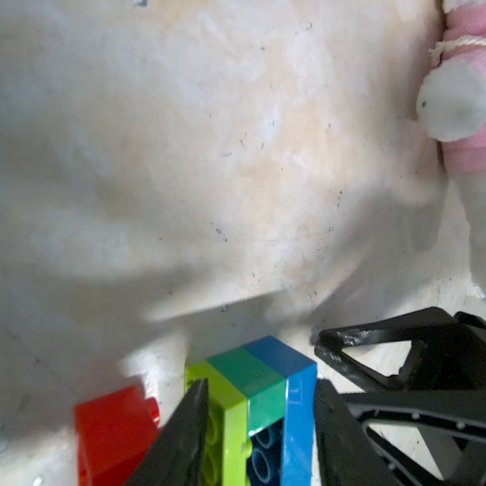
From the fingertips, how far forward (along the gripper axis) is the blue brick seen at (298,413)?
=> 1.2 cm.
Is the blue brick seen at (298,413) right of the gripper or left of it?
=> Right.
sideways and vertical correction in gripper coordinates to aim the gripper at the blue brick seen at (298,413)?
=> 1.4 cm to the right, 2.9 cm down.
